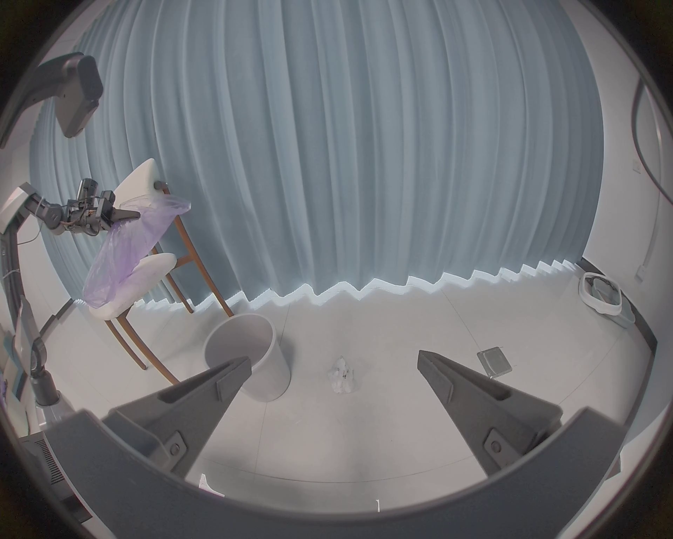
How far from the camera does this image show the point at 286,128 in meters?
0.517

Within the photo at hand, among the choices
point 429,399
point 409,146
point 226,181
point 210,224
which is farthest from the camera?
point 210,224

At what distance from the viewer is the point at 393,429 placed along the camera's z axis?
39.8 cm

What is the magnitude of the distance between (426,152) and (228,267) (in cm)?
108.4

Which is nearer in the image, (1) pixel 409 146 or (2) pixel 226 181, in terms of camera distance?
(1) pixel 409 146

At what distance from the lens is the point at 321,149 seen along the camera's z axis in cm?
60.2

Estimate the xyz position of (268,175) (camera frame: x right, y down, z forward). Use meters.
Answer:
(-0.258, -0.365, 0.639)

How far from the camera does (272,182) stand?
0.663m

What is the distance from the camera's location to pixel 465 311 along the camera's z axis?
0.731 meters

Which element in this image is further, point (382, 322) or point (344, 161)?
point (382, 322)

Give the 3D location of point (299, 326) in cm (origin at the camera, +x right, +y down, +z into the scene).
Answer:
(-15.6, 25.4, 77.8)

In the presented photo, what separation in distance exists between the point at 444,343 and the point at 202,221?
3.919 feet

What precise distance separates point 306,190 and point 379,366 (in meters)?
0.684

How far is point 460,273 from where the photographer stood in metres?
0.891

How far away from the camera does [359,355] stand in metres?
0.633

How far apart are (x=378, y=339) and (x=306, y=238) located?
19.61 inches

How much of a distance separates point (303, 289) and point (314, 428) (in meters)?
0.692

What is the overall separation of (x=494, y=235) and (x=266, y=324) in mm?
1129

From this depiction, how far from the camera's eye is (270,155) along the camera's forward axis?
60.6cm

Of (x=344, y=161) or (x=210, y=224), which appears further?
(x=210, y=224)

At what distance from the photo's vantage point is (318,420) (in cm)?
44.5

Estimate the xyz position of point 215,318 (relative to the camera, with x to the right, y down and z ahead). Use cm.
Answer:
(-64.1, 26.1, 85.6)

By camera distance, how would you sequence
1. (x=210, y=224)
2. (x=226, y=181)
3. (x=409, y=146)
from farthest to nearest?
(x=210, y=224) → (x=226, y=181) → (x=409, y=146)
